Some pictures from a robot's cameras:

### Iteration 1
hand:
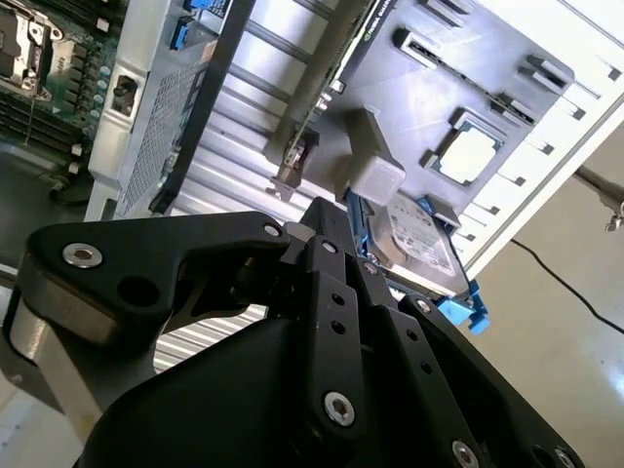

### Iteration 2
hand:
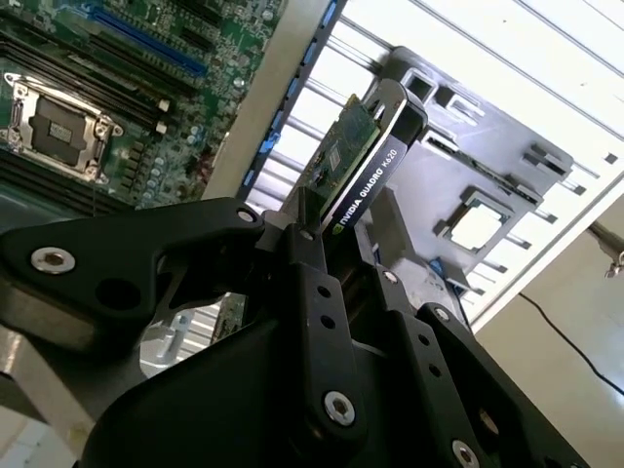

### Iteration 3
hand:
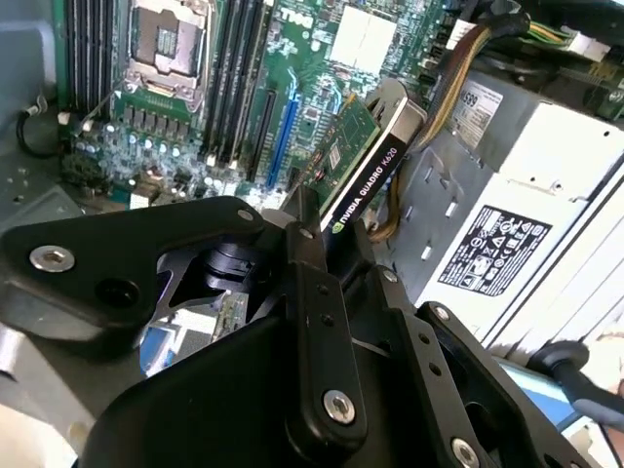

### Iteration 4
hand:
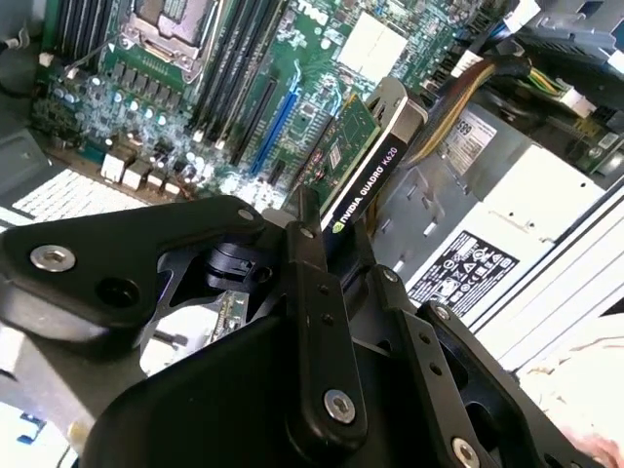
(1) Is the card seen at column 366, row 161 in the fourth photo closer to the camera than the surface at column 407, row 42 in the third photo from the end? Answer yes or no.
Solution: Yes.
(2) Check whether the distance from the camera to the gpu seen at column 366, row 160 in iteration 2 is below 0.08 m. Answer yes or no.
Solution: No.
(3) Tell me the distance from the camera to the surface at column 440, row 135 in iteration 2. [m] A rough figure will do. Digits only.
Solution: 0.35
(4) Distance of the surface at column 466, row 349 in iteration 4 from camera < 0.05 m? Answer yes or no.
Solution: No.
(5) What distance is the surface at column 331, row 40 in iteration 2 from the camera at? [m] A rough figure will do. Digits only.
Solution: 0.34
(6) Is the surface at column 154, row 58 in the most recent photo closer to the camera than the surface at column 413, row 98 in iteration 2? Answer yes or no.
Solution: No.
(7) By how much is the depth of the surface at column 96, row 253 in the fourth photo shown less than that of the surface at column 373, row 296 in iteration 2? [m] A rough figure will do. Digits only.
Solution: 0.04
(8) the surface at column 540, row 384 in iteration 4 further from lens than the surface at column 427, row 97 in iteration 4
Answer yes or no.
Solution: Yes.
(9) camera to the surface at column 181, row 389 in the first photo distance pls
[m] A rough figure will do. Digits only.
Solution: 0.06
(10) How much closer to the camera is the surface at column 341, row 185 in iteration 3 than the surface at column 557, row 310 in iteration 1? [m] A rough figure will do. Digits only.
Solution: 1.57
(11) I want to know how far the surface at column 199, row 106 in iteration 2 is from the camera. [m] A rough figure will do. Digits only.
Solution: 0.34
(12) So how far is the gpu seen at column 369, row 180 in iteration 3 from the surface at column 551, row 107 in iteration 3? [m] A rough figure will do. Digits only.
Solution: 0.15
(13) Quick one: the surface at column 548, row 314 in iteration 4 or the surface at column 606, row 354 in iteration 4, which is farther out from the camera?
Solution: surface at column 606, row 354 in iteration 4
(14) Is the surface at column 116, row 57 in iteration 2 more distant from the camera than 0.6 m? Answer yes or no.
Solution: No.
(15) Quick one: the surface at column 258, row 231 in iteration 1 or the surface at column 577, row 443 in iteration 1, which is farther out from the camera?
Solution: surface at column 577, row 443 in iteration 1
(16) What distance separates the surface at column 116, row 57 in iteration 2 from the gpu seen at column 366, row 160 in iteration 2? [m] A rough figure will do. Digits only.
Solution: 0.29
